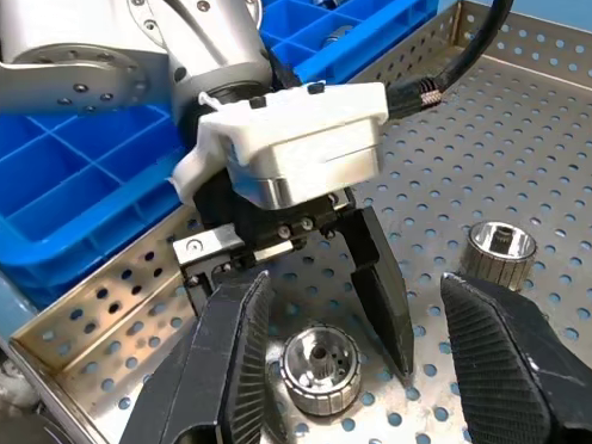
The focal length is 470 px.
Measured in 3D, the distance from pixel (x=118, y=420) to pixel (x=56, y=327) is 5.3 cm.
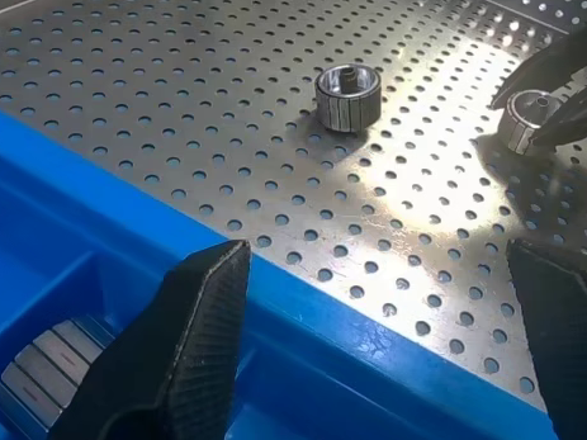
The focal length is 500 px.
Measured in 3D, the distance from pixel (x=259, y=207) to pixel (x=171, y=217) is 9.4 cm.
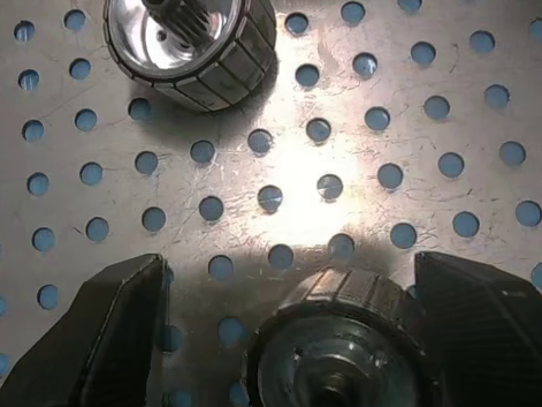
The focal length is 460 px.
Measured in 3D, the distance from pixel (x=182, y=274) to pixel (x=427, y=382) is 6.1 cm.
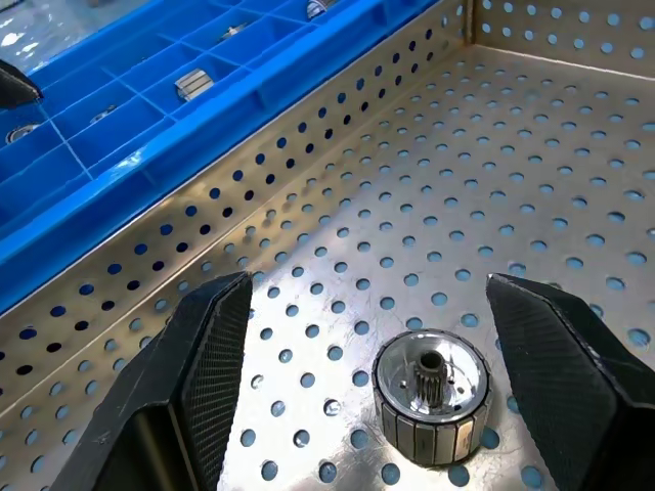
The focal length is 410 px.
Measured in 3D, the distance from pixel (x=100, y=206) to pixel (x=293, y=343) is 10.8 cm.
